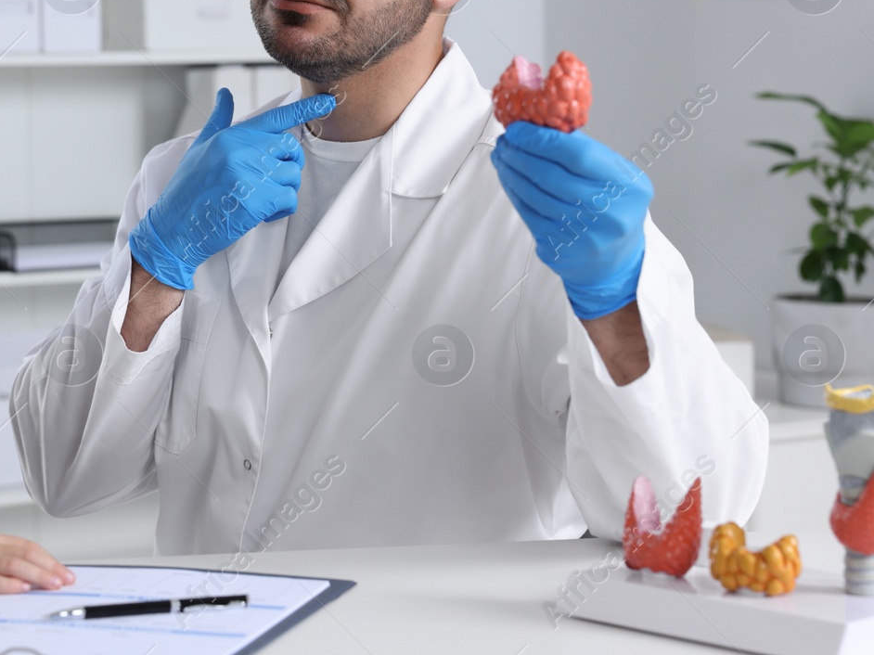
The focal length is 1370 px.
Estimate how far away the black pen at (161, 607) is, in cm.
90.7
